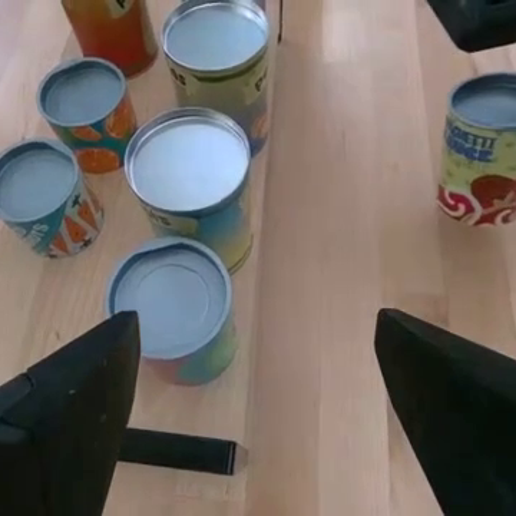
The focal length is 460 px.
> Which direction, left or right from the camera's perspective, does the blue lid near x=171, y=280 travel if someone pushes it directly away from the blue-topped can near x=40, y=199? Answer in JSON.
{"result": "right"}
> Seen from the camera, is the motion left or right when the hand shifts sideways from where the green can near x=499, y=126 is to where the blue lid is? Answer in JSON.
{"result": "left"}
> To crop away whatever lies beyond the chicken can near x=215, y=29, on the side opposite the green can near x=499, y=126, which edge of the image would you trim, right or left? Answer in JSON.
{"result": "left"}
